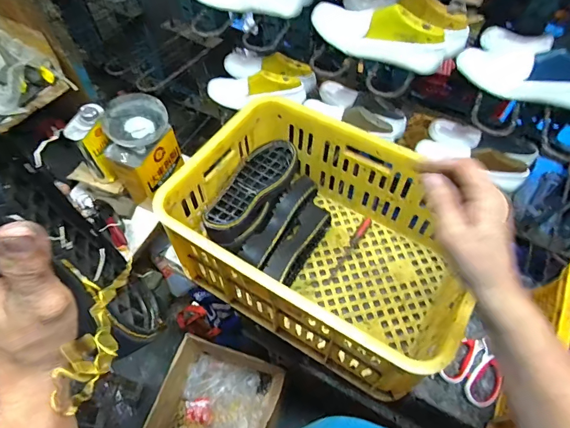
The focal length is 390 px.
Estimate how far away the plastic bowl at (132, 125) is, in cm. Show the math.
Edges: (101, 122), (169, 122)
Real span ≈ 17.1 cm
Span in pixels = 169 - 101 = 68 px
Depth = focal length · real span / span in pixels = 390 · 17.1 / 68 = 98.1 cm
